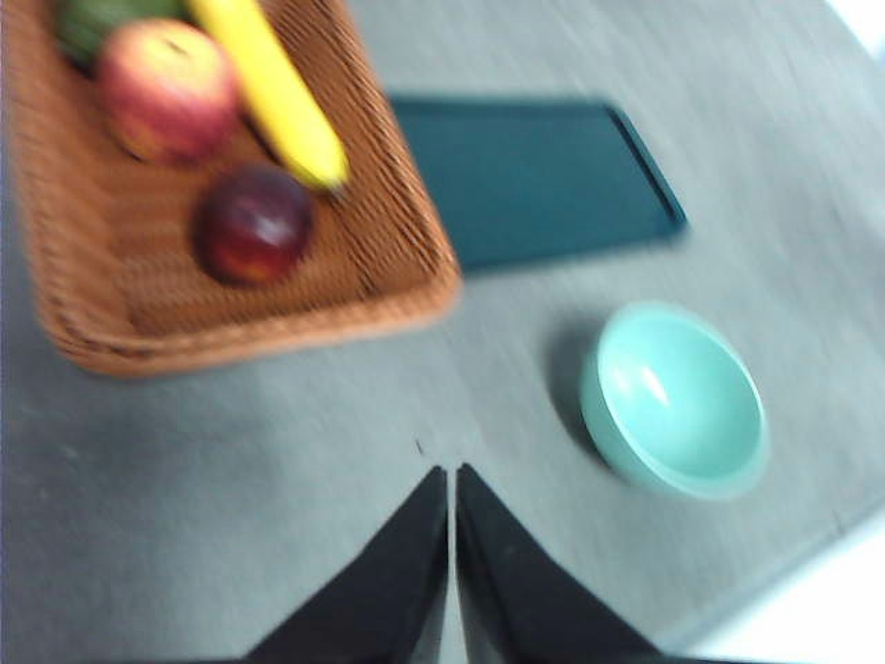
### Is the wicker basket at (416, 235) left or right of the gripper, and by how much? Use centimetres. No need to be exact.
Left: 2 centimetres.

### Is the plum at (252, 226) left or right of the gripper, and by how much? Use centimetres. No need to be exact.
Left: 10 centimetres.

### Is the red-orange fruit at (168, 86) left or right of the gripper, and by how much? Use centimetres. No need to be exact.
Left: 14 centimetres.

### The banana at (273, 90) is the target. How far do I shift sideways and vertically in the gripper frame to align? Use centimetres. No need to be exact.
Left: 11 centimetres / up: 7 centimetres.

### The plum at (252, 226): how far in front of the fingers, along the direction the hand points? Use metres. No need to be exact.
0.20 metres.

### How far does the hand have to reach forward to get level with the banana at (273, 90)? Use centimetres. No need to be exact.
30 centimetres.

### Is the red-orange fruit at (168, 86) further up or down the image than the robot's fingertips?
Up.

